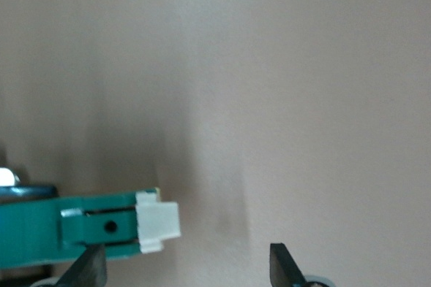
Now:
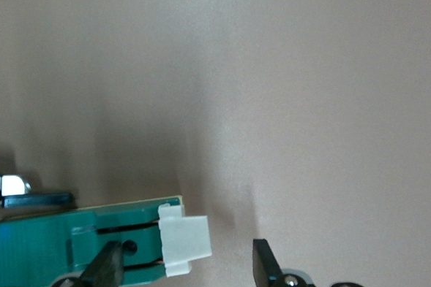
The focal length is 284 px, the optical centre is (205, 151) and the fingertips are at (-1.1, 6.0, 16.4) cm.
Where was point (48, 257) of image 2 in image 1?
[40, 235]
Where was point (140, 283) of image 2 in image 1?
[119, 258]
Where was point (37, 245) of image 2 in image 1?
[30, 225]
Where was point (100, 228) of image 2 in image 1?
[86, 210]
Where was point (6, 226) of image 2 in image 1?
[4, 208]
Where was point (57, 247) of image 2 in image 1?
[48, 227]
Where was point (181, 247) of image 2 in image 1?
[154, 228]
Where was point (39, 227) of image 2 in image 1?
[32, 210]
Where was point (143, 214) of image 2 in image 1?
[122, 199]
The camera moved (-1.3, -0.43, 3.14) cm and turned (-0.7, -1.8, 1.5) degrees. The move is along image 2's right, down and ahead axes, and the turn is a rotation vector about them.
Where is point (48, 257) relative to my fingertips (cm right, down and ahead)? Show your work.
Same point in image 1: (40, 235)
Lens distortion: small
Corrected for the turn = (40, 235) rotated by (0.7, 1.8, -1.5) degrees = (54, 234)
Disparity in y = 234 - 257 = -23 px
Pixels from centre = 234 - 151 = 83 px
Depth = (focal length × move down - pixels from centre × move ahead) / disparity = (284 × (-0.43) - 83 × 3.14) / (-23) = (-122.12 - 260.62) / (-23) = -382.74 / (-23) = 16.6 cm
Right of the camera = (x - centre x) × depth / focal length = (48 - 205) × 16.6 / 284 = -9.2 cm
Down from the camera = (y - centre y) × depth / focal length = (257 - 151) × 16.6 / 284 = 6.2 cm
From the fingertips = (right, down, depth) - fingertips = (-9.2, 6.2, 16.6) - (-1.1, 6.0, 16.4) = (-8.1, 0.2, 0.2) cm
Between the fingers? no
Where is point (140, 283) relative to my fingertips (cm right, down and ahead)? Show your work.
Same point in image 1: (119, 258)
Lens distortion: small
Corrected for the turn = (119, 258) rotated by (0.7, 1.8, -1.5) degrees = (132, 255)
Disparity in y = 255 - 283 = -28 px
Pixels from centre = 255 - 151 = 104 px
Depth = (focal length × move down - pixels from centre × move ahead) / disparity = (284 × (-0.43) - 104 × 3.14) / (-28) = (-122.12 - 326.56) / (-28) = -448.68 / (-28) = 16.0 cm
Right of the camera = (x - centre x) × depth / focal length = (140 - 205) × 16.0 / 284 = -3.7 cm
Down from the camera = (y - centre y) × depth / focal length = (283 - 151) × 16.0 / 284 = 7.4 cm
From the fingertips = (right, down, depth) - fingertips = (-3.7, 7.4, 16.0) - (-1.1, 6.0, 16.4) = (-2.6, 1.4, -0.4) cm
Between the fingers? maybe
